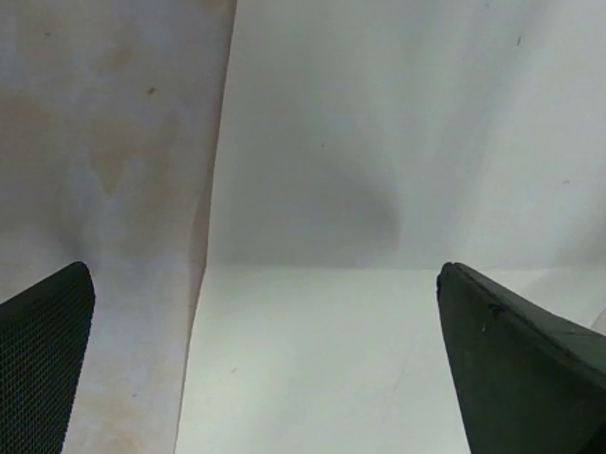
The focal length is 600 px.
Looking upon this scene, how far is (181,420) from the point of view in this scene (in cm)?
19.0

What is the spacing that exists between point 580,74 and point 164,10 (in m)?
0.111

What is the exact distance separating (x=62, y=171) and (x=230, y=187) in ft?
0.135

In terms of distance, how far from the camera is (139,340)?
16.9 centimetres

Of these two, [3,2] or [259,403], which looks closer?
[3,2]

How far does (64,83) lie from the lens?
0.415 feet

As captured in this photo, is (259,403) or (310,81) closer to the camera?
(310,81)

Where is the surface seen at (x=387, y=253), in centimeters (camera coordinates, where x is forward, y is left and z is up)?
(17.7, -2.4, -0.8)

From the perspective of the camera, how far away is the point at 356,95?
0.148 meters

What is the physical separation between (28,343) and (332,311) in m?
0.097

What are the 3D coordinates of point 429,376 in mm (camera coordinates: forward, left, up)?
(210, -43, -51)

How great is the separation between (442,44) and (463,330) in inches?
2.71

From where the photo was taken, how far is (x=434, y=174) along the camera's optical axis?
0.166 meters

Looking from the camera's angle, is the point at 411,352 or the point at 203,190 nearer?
the point at 203,190

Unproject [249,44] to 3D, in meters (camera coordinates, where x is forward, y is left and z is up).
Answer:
(0.134, 0.012, 0.042)

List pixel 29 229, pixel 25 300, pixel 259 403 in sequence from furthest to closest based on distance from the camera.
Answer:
pixel 259 403
pixel 29 229
pixel 25 300

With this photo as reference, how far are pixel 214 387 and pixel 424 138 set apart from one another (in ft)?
0.323

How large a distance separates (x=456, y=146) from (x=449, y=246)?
0.033 m

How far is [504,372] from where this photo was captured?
0.111 meters

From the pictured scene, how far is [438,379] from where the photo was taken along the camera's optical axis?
212 millimetres

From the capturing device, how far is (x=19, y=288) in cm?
15.0

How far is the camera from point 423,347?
201mm

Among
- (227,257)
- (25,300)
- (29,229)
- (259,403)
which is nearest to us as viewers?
(25,300)
